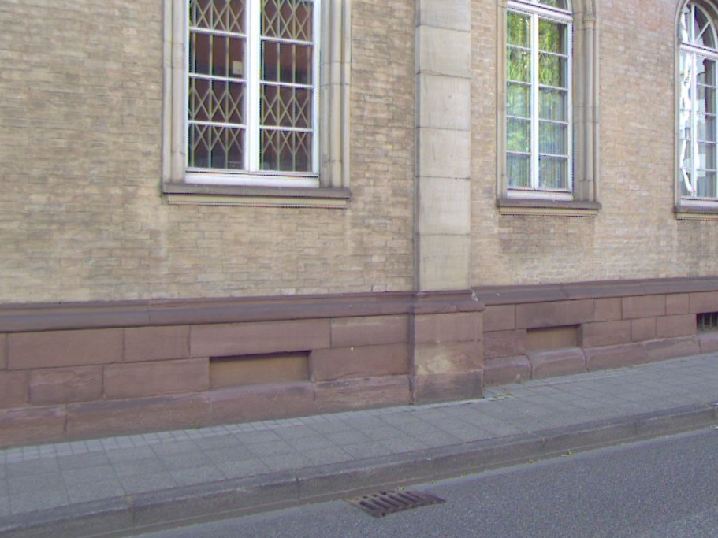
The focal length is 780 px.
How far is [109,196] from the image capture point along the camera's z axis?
19.4ft

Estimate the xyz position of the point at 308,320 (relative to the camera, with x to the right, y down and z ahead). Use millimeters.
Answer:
(-410, 400, 6514)

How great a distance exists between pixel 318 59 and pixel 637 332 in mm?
4944

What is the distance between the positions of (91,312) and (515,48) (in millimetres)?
5281

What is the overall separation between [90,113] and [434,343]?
3335mm

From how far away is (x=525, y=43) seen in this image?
27.1 ft

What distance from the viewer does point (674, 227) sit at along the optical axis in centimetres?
948

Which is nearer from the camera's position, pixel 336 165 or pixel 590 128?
pixel 336 165

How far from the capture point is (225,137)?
6701 millimetres

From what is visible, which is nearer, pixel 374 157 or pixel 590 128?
pixel 374 157

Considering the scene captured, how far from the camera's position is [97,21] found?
582 cm

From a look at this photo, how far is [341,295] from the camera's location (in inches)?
262

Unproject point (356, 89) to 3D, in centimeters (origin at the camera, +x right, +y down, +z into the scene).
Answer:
(-2, -150, 669)

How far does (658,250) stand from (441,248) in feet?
12.2

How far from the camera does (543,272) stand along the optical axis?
8194 mm

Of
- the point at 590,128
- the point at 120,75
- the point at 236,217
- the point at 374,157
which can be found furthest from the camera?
the point at 590,128

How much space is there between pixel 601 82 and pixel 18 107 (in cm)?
603

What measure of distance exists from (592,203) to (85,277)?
5415 millimetres

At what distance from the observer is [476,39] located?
7598 mm

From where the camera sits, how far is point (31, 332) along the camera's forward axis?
5679 mm

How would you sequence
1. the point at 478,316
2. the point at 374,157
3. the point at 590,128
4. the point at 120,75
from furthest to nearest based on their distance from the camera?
1. the point at 590,128
2. the point at 478,316
3. the point at 374,157
4. the point at 120,75

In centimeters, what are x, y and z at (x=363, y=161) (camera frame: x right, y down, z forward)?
(5, -90, 674)

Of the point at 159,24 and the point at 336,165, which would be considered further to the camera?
the point at 336,165
